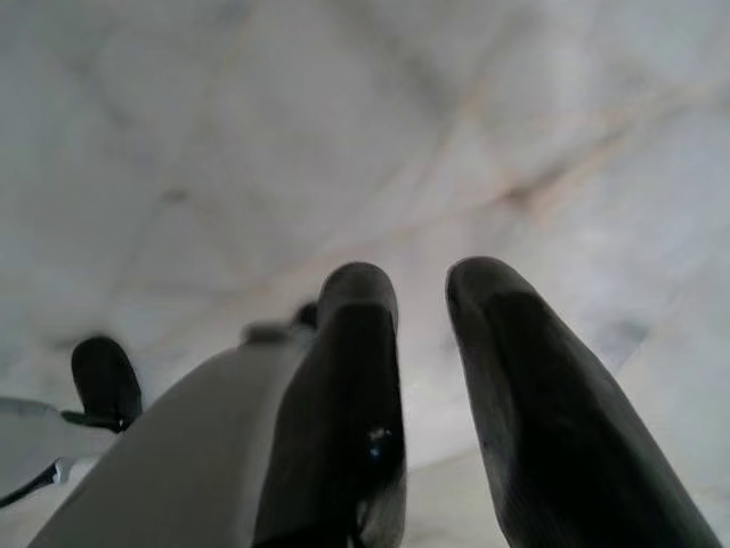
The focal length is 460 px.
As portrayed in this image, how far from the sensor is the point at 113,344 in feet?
1.951

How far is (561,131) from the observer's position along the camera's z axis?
61.5cm

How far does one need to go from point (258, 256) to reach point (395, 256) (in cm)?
18.4

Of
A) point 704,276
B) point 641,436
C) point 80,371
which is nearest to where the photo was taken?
point 641,436

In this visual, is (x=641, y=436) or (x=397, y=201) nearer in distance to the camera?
(x=641, y=436)

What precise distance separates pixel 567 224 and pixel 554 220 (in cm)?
1.8

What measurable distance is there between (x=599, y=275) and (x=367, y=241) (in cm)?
32.4

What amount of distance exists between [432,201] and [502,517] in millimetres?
563

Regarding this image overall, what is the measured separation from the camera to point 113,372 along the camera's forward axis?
22.41 inches

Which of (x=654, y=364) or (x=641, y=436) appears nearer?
(x=641, y=436)

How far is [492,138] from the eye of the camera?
2.012ft

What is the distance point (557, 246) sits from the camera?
0.627m

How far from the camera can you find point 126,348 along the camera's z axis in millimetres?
624

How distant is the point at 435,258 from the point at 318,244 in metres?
0.158

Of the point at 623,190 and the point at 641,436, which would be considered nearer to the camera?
the point at 641,436

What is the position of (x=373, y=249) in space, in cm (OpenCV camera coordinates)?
(1.0, -2.7, 62.0)

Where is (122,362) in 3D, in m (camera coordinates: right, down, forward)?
(-0.315, 0.120, 0.590)

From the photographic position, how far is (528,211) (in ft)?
2.039

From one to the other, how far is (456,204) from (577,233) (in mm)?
172

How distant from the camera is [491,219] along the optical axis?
2.038ft

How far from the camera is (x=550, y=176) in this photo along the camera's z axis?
61.9 centimetres

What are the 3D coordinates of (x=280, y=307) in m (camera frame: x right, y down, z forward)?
(-0.117, 0.052, 0.623)

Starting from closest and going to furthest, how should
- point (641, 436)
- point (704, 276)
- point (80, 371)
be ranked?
1. point (641, 436)
2. point (80, 371)
3. point (704, 276)
